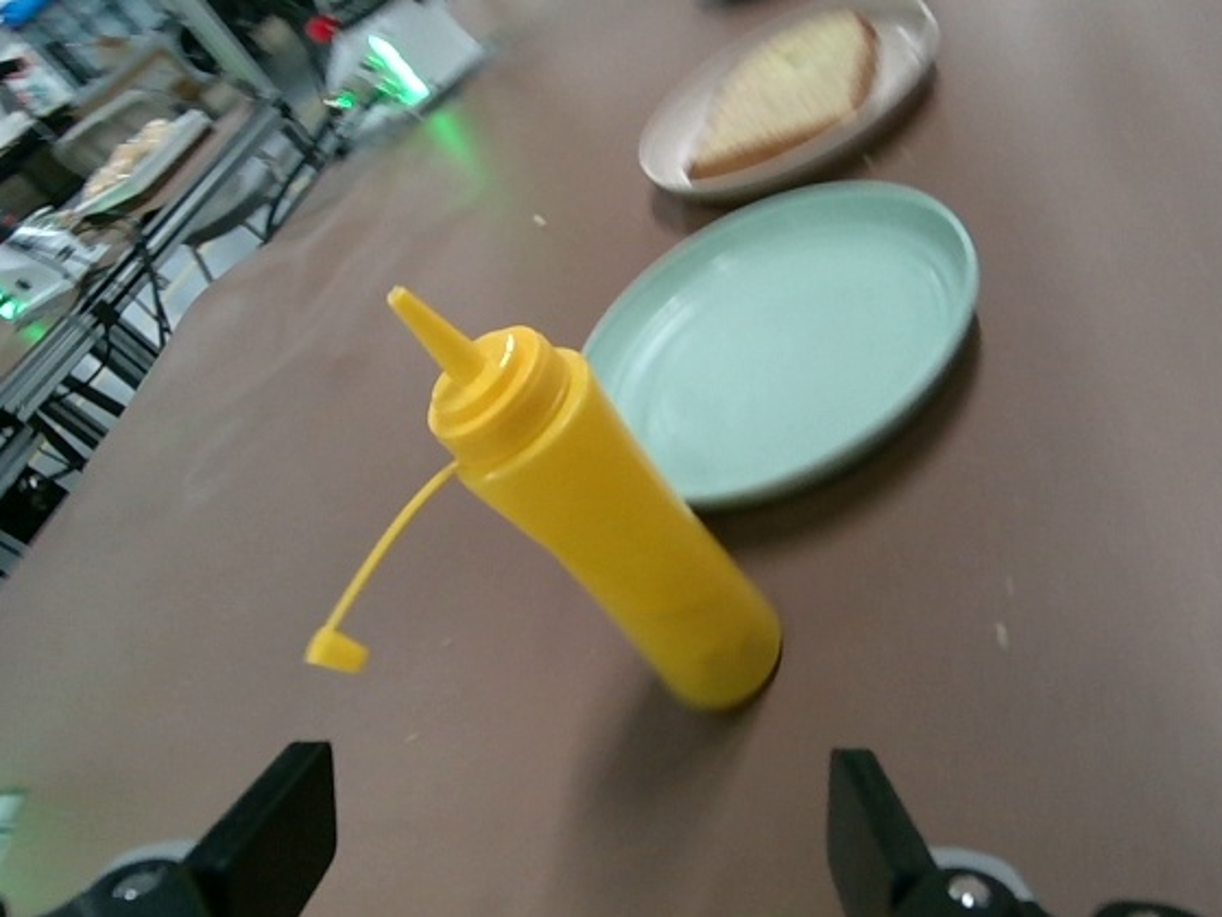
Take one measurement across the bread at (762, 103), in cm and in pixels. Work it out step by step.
Real span ≈ 12.6 cm
Edges: (695, 137), (877, 47)
Apparent span = √((877 - 695)² + (137 - 47)²) = 203 px
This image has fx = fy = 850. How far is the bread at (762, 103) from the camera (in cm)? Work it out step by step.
Distance from the camera = focal length · real span / apparent span = 850 · 12.6 / 203 = 52.8 cm
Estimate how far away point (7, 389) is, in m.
1.357
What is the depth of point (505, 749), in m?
0.331
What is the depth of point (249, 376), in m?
0.749
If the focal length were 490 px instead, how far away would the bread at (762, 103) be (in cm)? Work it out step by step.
Distance from the camera = focal length · real span / apparent span = 490 · 12.6 / 203 = 30.4 cm
